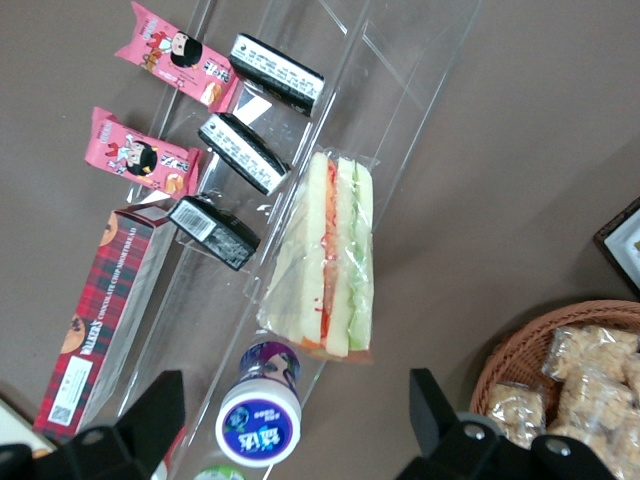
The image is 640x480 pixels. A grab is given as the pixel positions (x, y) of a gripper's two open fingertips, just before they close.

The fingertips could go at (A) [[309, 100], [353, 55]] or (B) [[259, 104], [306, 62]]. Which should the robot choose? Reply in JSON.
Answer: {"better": "B", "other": "finger_hits_object"}

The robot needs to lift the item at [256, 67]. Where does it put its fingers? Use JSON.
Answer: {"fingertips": [[268, 110], [297, 54]]}

